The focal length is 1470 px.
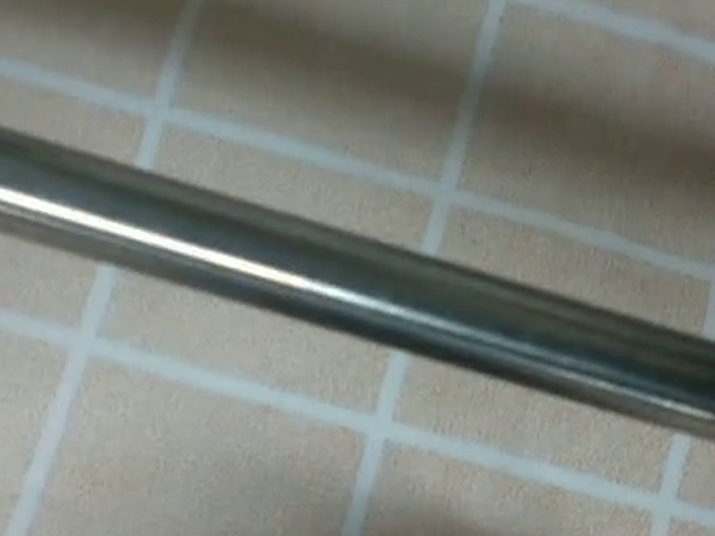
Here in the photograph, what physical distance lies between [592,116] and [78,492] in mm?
97

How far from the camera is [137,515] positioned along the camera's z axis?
0.21m

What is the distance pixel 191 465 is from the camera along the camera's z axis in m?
0.21

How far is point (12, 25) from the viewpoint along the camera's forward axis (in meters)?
0.23

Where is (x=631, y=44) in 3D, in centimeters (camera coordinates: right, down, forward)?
(4.3, -3.5, 23.4)

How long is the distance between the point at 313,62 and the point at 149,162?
0.03 meters

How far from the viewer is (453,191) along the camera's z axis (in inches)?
8.90

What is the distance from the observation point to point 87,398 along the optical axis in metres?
0.21

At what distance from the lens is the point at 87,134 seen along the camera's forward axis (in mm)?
223

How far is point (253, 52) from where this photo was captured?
9.01 inches

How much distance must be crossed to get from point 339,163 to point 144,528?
0.06 metres

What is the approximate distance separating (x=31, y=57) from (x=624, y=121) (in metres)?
0.09

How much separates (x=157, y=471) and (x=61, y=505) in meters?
0.01

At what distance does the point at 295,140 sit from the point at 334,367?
0.04 m

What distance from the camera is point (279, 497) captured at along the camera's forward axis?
8.35 inches

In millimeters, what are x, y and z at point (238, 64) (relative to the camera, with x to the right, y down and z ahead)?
(-18, -31, 228)

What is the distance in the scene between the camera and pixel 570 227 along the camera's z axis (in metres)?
0.23

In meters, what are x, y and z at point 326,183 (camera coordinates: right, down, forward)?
(-0.005, -0.013, 0.225)
